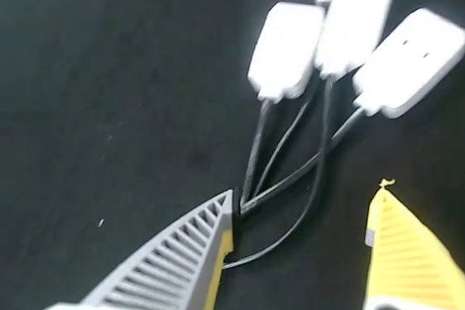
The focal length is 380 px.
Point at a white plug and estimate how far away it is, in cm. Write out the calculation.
Position in the image: (427, 44)
Edge pixels: (364, 107), (450, 21)
Size in pixels = sqrt((450 - 364)**2 + (107 - 21)**2) = 122 px
True size ~ 5.7 cm
Depth = focal length * true size / size in pixels = 380 * 5.7 / 122 = 17.8 cm
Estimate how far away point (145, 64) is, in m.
0.242
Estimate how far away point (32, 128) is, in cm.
24.4
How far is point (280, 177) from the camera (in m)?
0.194
